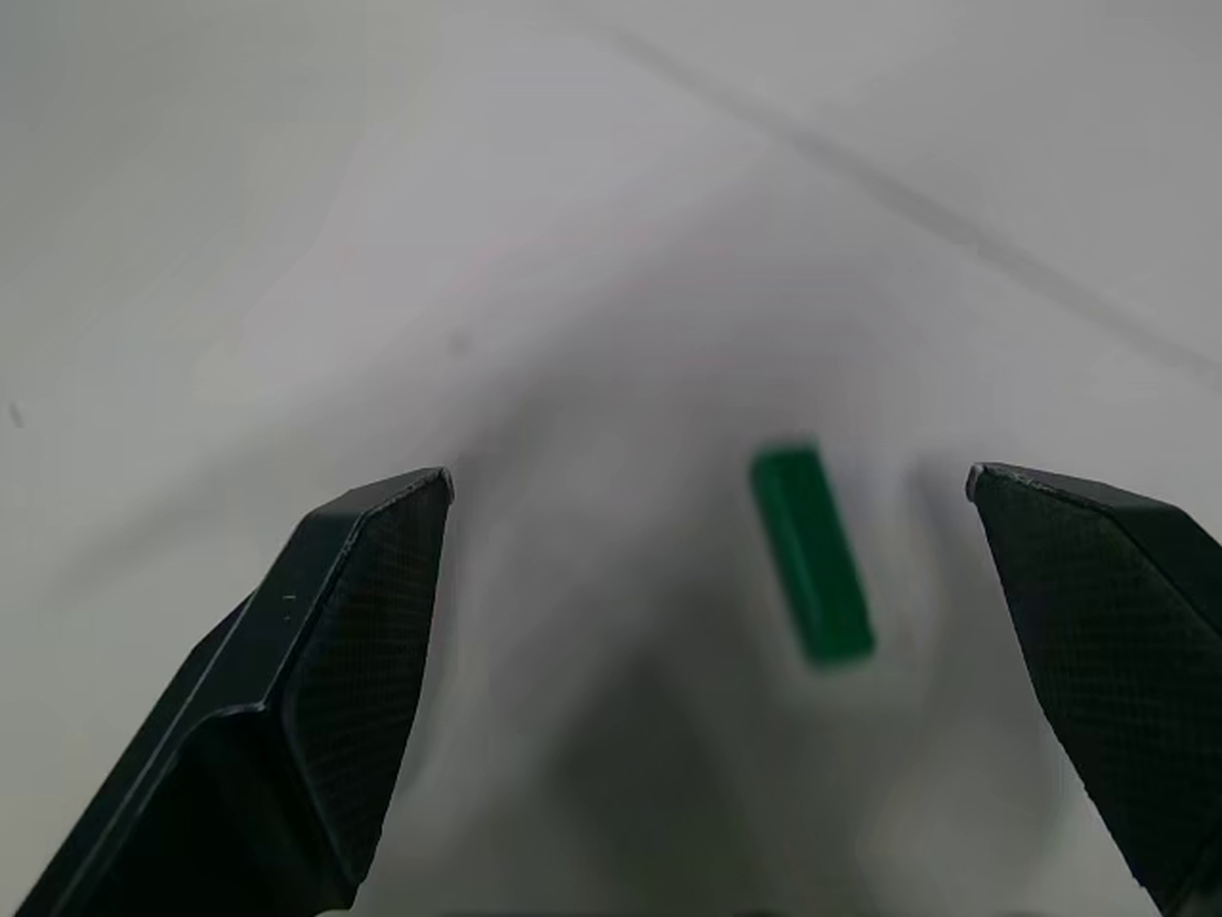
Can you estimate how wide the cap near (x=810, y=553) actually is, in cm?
Approximately 1.2 centimeters
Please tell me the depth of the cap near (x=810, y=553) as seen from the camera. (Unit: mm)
Approximately 114 millimeters
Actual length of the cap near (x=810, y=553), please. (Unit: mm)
Approximately 35 millimeters
